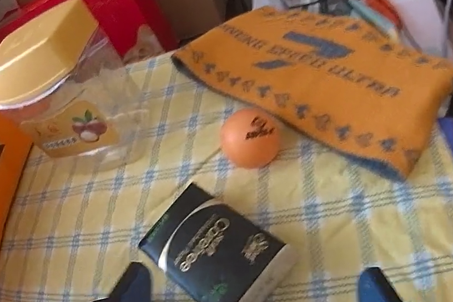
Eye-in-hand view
A grasp on the tissue pack requires a jaw opening of about 51 millimetres.
The span of the ball from edge to edge is 38 millimetres.
The nearer to the camera, of the orange towel and the tissue pack, is the tissue pack.
